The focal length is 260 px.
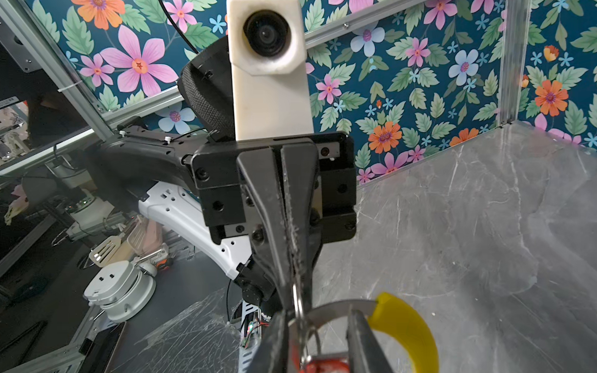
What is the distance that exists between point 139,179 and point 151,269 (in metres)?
0.416

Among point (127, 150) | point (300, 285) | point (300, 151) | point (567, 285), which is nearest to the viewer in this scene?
point (300, 285)

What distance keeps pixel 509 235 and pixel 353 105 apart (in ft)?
1.467

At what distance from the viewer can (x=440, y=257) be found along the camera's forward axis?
0.482 m

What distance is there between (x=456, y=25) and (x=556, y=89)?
287 millimetres

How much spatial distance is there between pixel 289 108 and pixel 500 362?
0.434 meters

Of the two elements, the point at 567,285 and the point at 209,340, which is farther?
the point at 209,340

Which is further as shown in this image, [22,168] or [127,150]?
[22,168]

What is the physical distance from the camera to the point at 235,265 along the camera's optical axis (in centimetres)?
43.2

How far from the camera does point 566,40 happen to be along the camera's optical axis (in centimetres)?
52.0

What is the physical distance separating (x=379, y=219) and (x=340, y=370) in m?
0.575

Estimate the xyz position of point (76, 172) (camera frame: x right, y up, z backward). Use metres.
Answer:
(-0.609, 0.038, -0.752)

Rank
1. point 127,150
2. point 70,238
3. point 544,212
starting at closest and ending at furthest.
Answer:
point 127,150 → point 544,212 → point 70,238

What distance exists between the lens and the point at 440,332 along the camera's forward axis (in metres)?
0.394

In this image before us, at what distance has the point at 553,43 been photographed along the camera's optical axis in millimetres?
549

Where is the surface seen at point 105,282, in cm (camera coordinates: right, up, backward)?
(-45.8, -21.3, -65.5)

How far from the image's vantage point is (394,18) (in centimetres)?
58.8

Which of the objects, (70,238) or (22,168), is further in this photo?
(70,238)

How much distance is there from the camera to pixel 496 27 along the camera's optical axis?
0.622 m

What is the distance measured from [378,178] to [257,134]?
24.15 inches

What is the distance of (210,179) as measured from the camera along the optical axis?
154 millimetres

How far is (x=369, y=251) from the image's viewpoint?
555 millimetres

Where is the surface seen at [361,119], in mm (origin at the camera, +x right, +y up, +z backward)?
(181, 179, -708)
